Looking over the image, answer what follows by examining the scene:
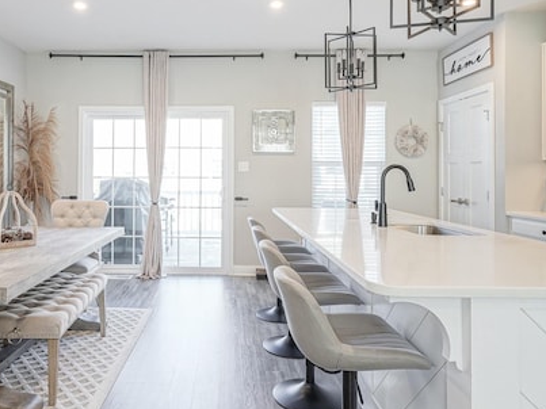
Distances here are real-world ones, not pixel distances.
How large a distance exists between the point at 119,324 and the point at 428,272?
281cm

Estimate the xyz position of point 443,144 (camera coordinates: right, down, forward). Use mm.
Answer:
(2003, -735, 5809)

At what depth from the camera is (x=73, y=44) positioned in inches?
200

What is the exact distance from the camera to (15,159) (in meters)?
5.17

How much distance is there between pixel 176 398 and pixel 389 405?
110cm

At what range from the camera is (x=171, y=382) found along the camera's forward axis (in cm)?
274

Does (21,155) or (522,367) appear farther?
(21,155)

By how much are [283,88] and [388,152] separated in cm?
150

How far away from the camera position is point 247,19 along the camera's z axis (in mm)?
4414

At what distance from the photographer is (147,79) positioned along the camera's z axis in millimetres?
5375

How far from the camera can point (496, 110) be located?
184 inches

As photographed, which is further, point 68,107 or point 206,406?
point 68,107

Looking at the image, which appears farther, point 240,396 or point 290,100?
point 290,100

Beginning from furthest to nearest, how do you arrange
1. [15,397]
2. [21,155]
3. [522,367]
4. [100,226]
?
[21,155] > [100,226] > [15,397] > [522,367]

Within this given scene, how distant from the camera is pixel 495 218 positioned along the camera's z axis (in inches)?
188

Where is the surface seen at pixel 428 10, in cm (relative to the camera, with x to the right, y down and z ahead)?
(62, -79, 191)

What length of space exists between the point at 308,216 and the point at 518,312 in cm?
212

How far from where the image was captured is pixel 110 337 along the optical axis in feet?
11.0

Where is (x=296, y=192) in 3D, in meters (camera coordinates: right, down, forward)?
(0.26, -0.15, 5.76)

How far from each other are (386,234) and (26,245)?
217 cm

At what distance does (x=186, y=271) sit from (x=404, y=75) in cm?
360

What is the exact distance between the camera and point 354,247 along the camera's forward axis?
2074mm

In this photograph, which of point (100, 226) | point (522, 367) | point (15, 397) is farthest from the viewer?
point (100, 226)
